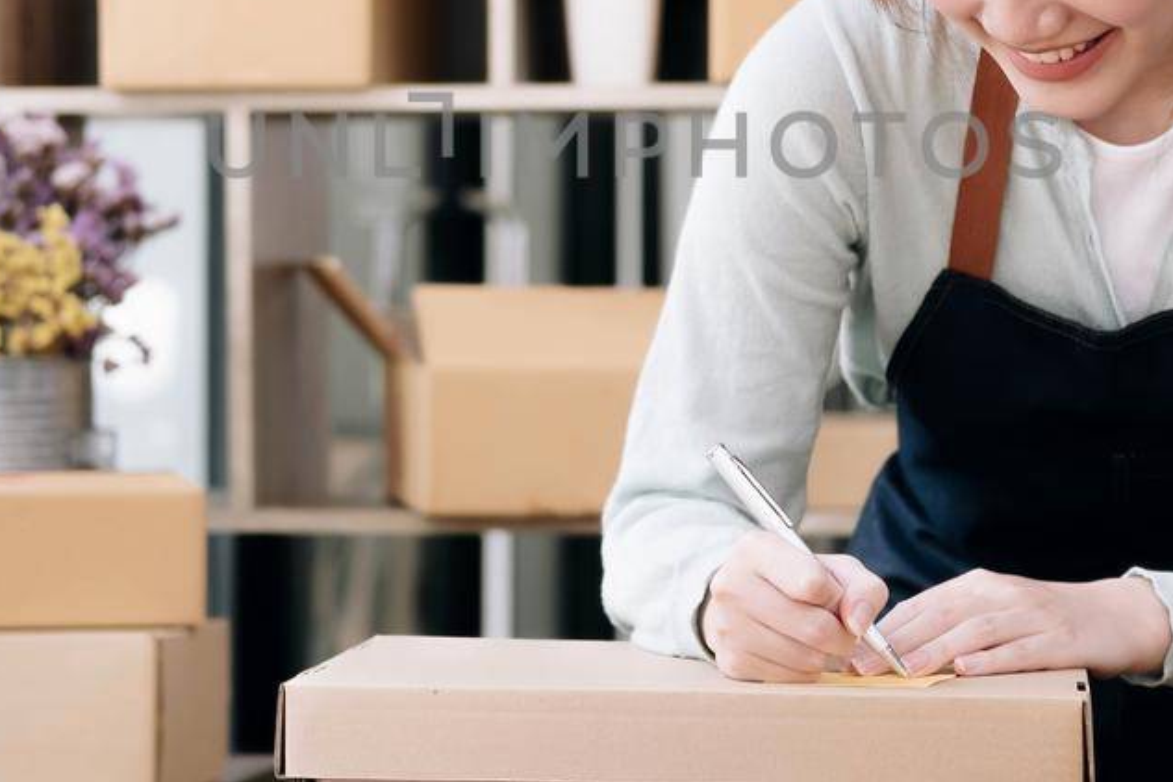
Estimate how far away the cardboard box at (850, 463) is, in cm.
271.5
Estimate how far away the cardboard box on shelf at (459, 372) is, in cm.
269.1
